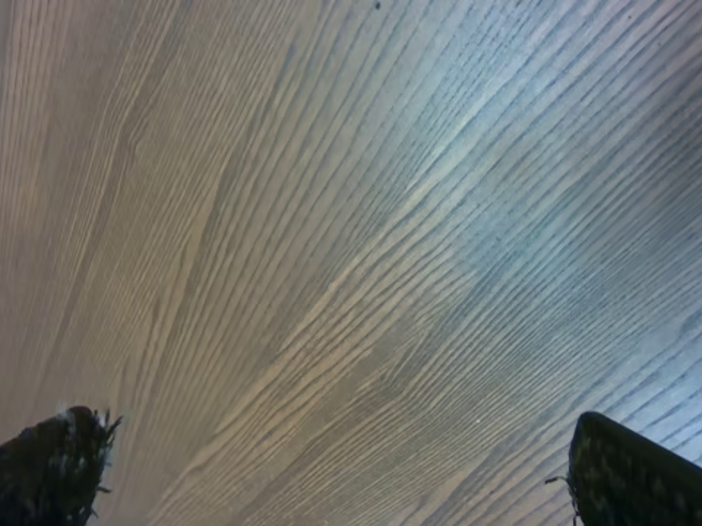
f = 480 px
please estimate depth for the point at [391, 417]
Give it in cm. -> 36.7
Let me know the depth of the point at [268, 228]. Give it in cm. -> 36.2
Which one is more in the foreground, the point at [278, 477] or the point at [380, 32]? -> point at [380, 32]
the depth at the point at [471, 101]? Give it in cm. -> 27.4
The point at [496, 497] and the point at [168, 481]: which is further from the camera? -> point at [168, 481]
